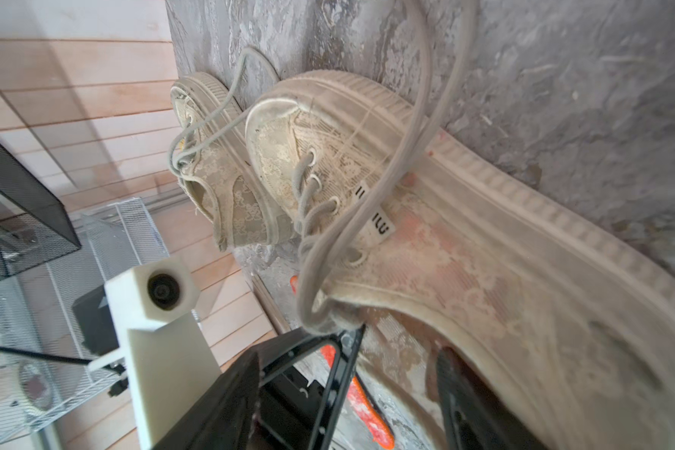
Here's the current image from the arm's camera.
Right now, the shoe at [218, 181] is 20.8 cm from the gripper tips.
